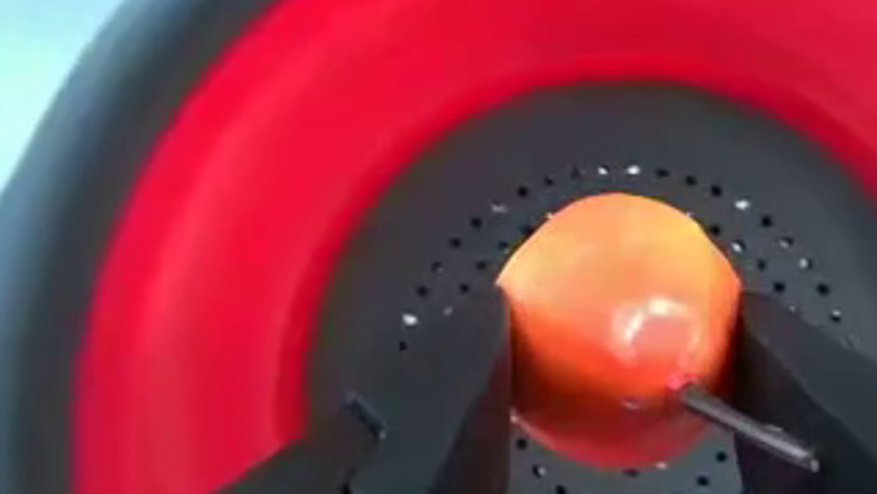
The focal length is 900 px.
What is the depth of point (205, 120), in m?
0.150
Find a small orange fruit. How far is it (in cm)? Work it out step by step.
Position in the image: (616, 310)
Opposite edges: (607, 195), (644, 466)
Size in pixels = sqrt((644 - 607)^2 + (466 - 195)^2) = 274 px
Real size ≈ 3.1 cm
Distance from the camera = focal length * real size / size in pixels = 900 * 3.1 / 274 = 10.2 cm
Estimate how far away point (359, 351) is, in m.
0.190
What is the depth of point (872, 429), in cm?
7.0
